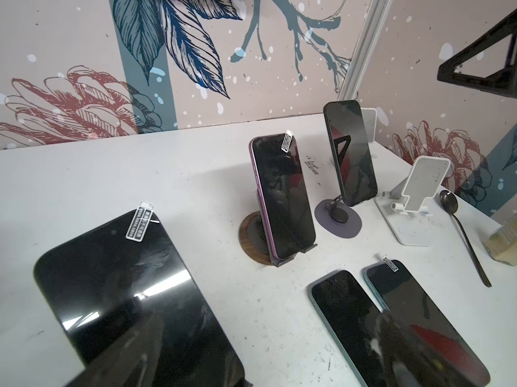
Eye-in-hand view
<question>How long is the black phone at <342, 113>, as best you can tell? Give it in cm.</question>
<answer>I make the black phone at <342, 113> about 14.6 centimetres.</answer>
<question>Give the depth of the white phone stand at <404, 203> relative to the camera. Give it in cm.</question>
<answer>Estimated at 39.0 centimetres.</answer>
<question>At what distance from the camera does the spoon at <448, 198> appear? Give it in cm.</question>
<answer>Roughly 47.4 centimetres from the viewpoint.</answer>
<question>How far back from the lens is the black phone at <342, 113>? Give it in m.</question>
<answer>It's roughly 0.335 metres from the lens.</answer>
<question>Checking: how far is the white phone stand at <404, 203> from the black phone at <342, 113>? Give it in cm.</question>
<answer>18.9 centimetres</answer>
